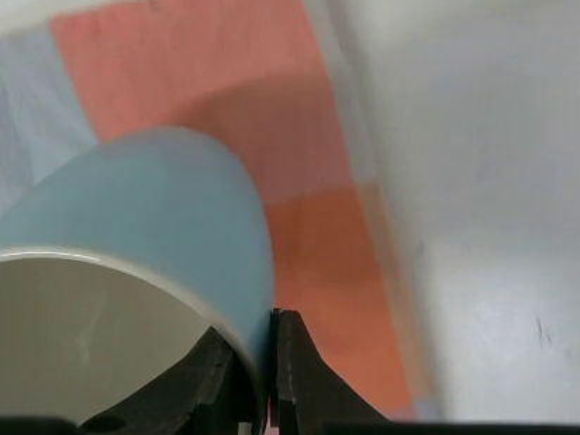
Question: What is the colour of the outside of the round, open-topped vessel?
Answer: The outside of the vessel is light blue.

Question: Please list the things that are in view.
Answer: Cup, checked cloth, black gripper fingers, pale surface

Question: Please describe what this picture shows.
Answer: The picture shows black gripper fingers at the rim of a light blue cup, with a cloth of orange, pink and pale blue patches lying on a pale surface.

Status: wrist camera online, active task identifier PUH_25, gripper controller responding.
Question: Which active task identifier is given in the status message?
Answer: The active task identifier is PUH_25.

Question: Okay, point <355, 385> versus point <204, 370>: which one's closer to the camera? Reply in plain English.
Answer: Closer: point <204, 370>

